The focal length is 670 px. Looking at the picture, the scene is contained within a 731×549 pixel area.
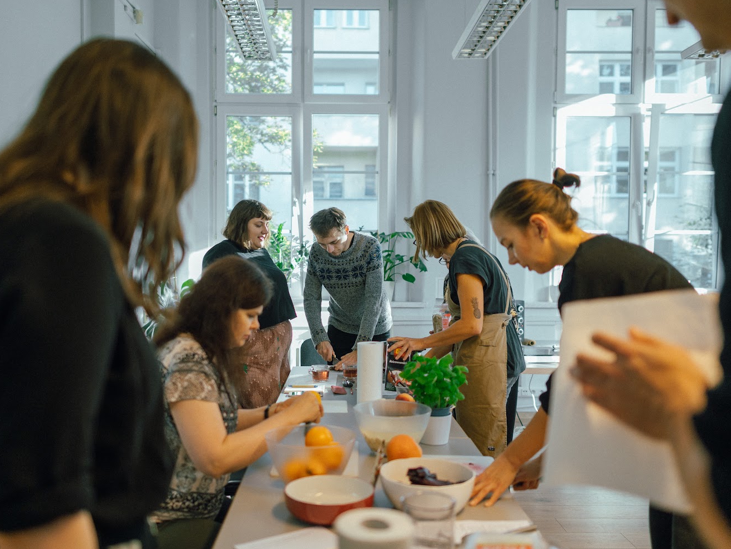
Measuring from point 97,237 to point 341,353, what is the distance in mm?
3704

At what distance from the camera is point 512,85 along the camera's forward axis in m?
5.79

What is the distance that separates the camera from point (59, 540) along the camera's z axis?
71 cm

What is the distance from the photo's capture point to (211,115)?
5999 millimetres

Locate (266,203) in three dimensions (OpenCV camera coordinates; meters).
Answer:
(-0.92, -0.66, 6.15)

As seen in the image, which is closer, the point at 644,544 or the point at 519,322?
the point at 644,544

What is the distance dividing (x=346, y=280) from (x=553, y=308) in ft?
8.37

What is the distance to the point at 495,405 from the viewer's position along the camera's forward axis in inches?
116

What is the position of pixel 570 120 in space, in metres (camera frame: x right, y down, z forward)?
(1.88, -1.41, 6.17)

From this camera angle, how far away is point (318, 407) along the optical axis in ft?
6.60

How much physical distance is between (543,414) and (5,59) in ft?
9.54

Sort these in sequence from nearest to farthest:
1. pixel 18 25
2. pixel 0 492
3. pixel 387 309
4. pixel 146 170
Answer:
pixel 0 492 → pixel 146 170 → pixel 18 25 → pixel 387 309

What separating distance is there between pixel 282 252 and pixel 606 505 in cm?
347

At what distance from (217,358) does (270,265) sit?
178cm

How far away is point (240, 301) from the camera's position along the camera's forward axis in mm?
1993

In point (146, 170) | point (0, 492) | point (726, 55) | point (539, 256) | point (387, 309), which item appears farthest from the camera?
point (726, 55)

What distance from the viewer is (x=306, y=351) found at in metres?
4.38

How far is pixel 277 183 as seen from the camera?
20.2 feet

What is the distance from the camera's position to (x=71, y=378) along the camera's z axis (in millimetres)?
674

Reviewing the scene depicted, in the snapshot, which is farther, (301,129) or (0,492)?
(301,129)

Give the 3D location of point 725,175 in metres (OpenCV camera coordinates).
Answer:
(0.39, -0.11, 0.74)

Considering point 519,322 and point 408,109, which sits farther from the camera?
point 408,109

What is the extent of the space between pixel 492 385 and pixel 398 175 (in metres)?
3.46
